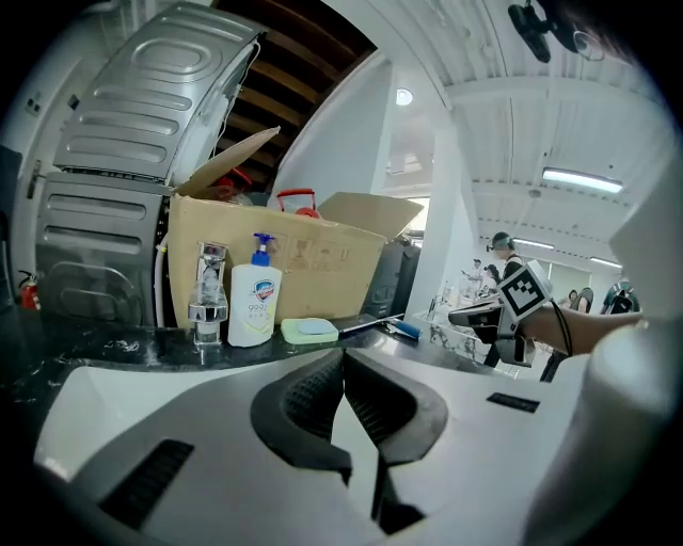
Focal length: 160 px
Q: Is the spot at (342, 191) less than 2000 mm away from where the picture was taken? Answer in JSON.
A: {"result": true}
Q: I want to know how far the spot at (478, 331) is from the camera. Report lengths in mm. Roughly is fine. Answer in JSON.
A: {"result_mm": 235}
Q: what depth is the spot at (223, 164) at
Report lengths in mm. Roughly is fine. Answer in JSON.
A: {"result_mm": 285}
Q: depth from camera for the spot at (412, 349)
Report lengths in mm. Roughly is fine. Answer in JSON.
A: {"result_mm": 396}
Q: At what distance from the camera does the spot at (282, 299) appear in mm? Roughly is fine. Answer in JSON.
A: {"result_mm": 361}
Q: distance from camera to the spot at (422, 175) in mm? Roughly is fine. Answer in JSON.
A: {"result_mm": 2383}
